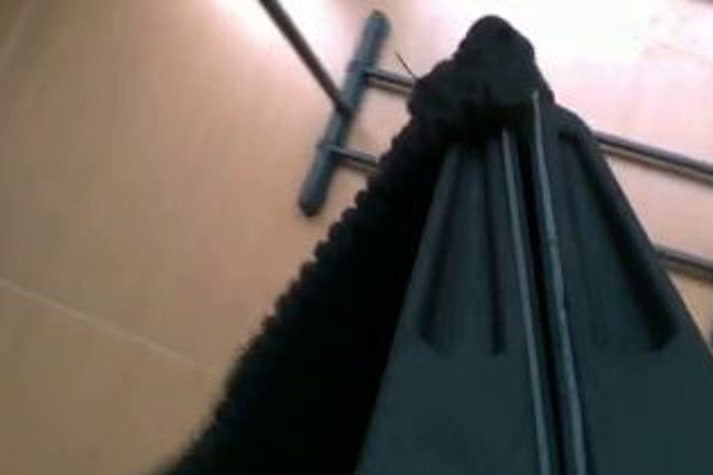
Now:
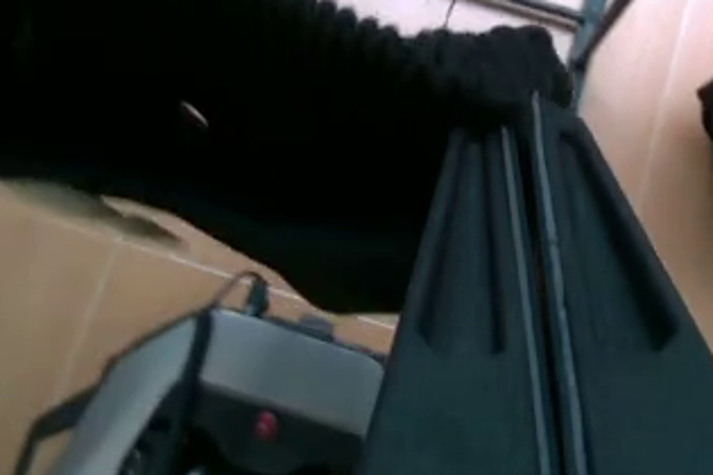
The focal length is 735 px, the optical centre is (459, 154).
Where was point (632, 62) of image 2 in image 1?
out of view
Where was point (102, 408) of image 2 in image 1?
out of view
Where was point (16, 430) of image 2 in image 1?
out of view
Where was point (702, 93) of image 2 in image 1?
out of view
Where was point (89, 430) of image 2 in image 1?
out of view
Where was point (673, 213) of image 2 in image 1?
out of view
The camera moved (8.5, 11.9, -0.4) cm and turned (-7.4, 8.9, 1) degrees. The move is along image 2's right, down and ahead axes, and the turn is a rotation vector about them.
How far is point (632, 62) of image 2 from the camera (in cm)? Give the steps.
Match in image 1: out of view, so can't triangulate
Depth ≈ 130.0 cm
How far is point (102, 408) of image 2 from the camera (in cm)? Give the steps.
Match in image 1: out of view, so can't triangulate
Depth ≈ 95.3 cm
